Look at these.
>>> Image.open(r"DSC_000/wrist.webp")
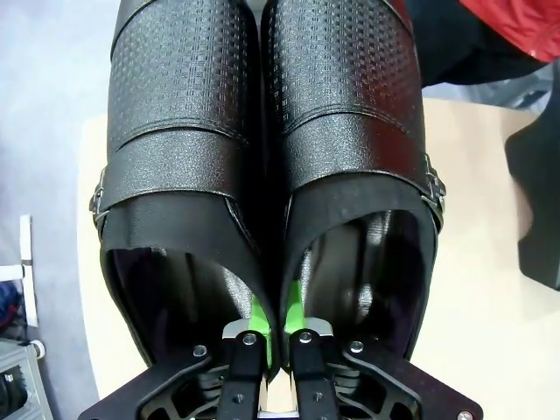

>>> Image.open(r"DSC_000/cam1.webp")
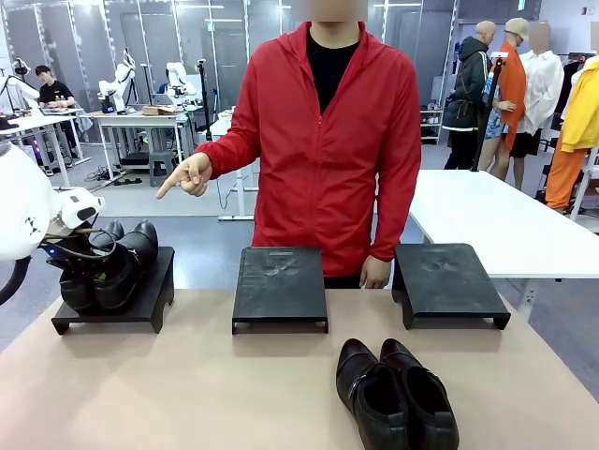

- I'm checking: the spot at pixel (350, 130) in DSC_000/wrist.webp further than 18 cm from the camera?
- no
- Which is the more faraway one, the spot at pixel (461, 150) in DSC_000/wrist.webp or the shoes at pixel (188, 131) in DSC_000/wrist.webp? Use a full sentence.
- Of the pair the spot at pixel (461, 150) in DSC_000/wrist.webp and the shoes at pixel (188, 131) in DSC_000/wrist.webp, the one farther out is the spot at pixel (461, 150) in DSC_000/wrist.webp.
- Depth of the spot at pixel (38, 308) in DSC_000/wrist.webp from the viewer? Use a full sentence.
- The camera sees the spot at pixel (38, 308) in DSC_000/wrist.webp at a depth of 112.5 cm.
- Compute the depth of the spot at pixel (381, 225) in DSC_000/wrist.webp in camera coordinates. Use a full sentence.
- The range from the camera to the spot at pixel (381, 225) in DSC_000/wrist.webp is 12.9 cm.
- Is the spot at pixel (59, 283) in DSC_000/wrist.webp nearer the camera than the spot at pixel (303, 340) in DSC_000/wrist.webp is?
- no
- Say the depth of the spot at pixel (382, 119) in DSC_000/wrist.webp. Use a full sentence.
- From the lens, the spot at pixel (382, 119) in DSC_000/wrist.webp is about 11.0 cm away.
